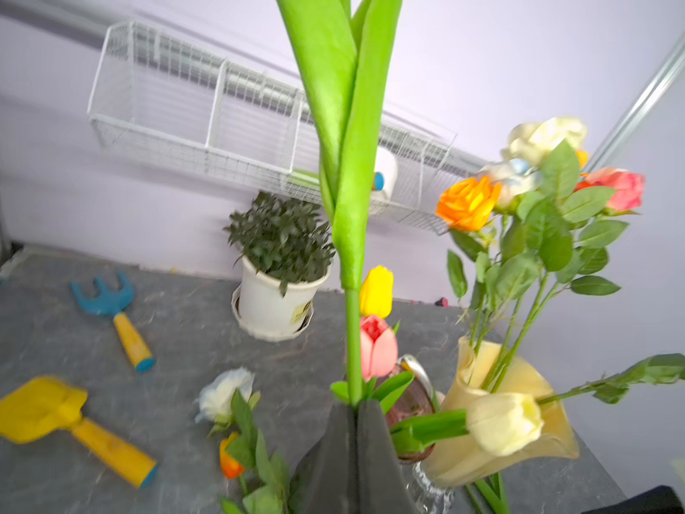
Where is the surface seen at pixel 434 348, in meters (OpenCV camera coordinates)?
(0.227, 0.211, 0.707)

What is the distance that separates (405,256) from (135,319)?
600 millimetres

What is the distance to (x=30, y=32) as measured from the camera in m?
0.407

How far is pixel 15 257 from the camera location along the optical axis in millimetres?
507

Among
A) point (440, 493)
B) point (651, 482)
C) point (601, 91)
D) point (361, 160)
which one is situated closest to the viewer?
point (361, 160)

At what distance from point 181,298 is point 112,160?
0.254m

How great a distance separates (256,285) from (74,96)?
39.0cm

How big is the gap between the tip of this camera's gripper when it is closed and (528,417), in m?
0.139

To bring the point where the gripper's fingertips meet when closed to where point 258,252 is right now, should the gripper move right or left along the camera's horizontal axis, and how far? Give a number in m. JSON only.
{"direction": "left", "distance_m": 0.137}

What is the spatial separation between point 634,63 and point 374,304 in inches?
33.04

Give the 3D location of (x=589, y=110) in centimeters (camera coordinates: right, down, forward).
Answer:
(57.6, -31.9, 65.4)

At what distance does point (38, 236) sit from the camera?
547 millimetres

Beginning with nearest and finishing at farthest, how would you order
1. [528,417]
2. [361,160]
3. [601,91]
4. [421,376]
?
[361,160] → [528,417] → [421,376] → [601,91]

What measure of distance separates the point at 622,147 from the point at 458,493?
0.820m

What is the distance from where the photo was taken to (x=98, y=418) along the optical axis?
14.62 inches

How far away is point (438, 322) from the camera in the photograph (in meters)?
0.800

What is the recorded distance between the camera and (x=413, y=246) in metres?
0.768

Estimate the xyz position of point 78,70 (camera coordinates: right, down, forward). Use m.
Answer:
(-0.397, -0.263, 0.438)

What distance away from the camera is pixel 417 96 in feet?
1.790

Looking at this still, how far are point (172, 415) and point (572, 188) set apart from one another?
1.888 ft

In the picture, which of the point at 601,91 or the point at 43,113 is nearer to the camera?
the point at 43,113

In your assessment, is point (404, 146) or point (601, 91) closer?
point (404, 146)

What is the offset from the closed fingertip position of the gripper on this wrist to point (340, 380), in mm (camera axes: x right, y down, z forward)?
(-5, 165, 445)

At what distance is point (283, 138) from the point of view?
54.5 centimetres

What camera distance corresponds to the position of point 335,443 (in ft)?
0.243

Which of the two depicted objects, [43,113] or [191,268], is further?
[191,268]

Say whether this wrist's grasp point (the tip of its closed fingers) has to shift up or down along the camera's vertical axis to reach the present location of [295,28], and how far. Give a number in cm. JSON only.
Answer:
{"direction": "up", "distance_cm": 10.3}
